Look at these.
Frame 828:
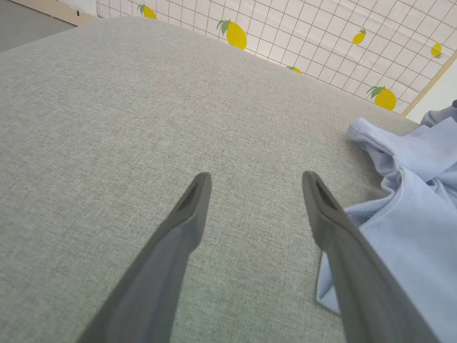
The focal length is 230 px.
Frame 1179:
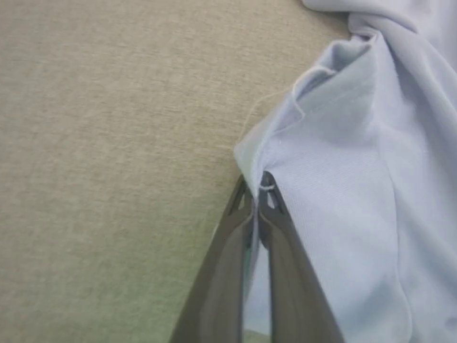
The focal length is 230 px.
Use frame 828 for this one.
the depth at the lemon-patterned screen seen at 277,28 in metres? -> The lemon-patterned screen seen at 277,28 lies at roughly 0.755 m from the camera.
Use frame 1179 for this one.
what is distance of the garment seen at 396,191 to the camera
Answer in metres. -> The garment seen at 396,191 lies at roughly 0.140 m from the camera.
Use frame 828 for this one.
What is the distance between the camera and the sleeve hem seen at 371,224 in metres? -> From where the picture was taken, the sleeve hem seen at 371,224 is about 0.148 m away.
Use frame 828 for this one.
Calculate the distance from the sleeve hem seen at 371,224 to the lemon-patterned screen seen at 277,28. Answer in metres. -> The straight-line distance between the sleeve hem seen at 371,224 and the lemon-patterned screen seen at 277,28 is 0.802 m.
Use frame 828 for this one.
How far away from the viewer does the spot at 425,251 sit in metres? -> The camera is separated from the spot at 425,251 by 0.149 m.
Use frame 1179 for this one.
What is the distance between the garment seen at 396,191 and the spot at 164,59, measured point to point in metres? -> The garment seen at 396,191 and the spot at 164,59 sit about 0.178 m from each other.
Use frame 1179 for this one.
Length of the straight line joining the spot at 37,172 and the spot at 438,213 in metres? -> Measured in 3D, the distance from the spot at 37,172 to the spot at 438,213 is 0.245 m.
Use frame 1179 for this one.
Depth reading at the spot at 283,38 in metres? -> The spot at 283,38 sits 0.177 m from the camera.
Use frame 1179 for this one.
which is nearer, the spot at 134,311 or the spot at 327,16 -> Depth-wise, of the spot at 134,311 and the spot at 327,16, the nearer is the spot at 134,311.
